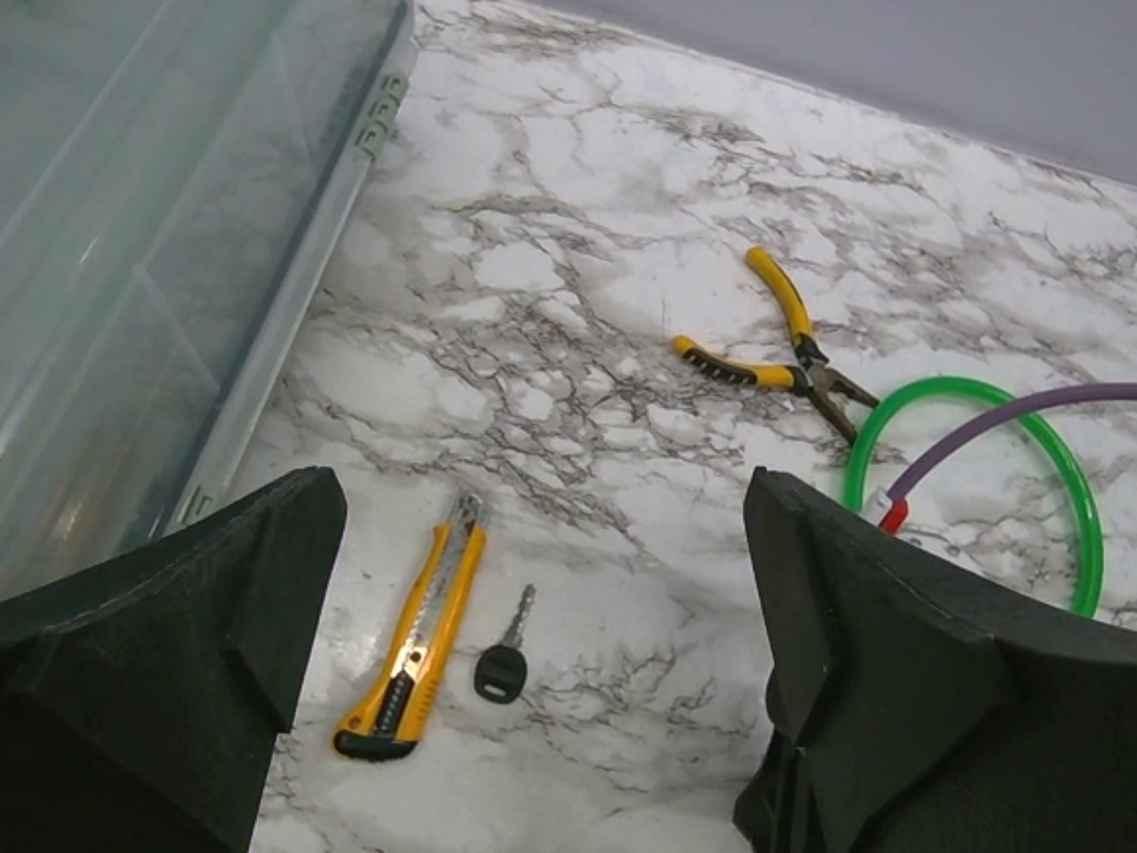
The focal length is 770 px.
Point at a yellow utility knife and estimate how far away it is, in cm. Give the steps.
Pixel: (414, 642)
Opposite edges: (366, 760), (485, 515)
Size in pixels = √((485 - 366)² + (760 - 515)²) = 272 px
Real size ≈ 13.4 cm
Distance = focal length × real size / size in pixels = 770 × 13.4 / 272 = 37.9 cm
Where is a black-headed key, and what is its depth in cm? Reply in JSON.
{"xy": [498, 667], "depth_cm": 39.9}
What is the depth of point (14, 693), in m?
0.064
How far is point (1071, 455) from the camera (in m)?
0.525
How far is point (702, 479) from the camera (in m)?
0.477
